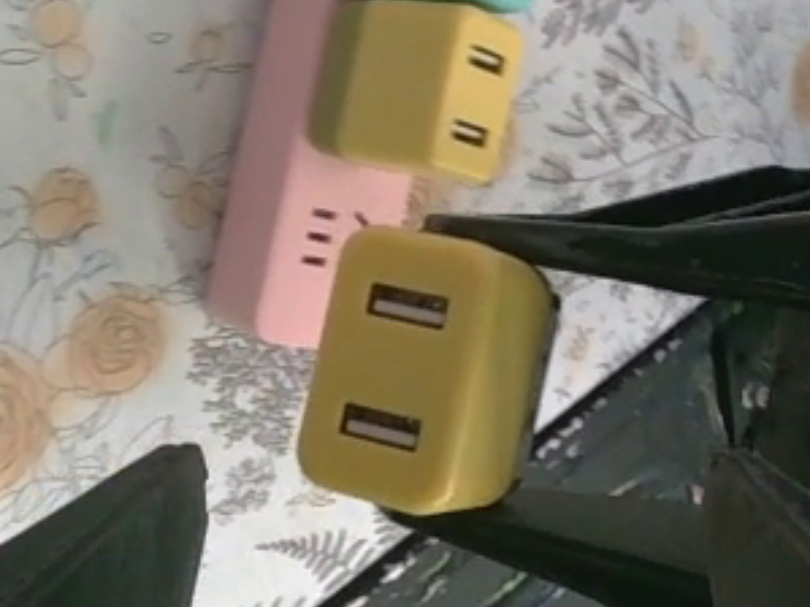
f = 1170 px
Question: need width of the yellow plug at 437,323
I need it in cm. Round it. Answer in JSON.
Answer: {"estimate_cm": 3}

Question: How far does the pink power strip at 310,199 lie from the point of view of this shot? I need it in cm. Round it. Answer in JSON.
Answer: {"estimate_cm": 31}

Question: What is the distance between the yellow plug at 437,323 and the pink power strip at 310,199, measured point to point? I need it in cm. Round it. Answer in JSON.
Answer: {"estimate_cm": 15}

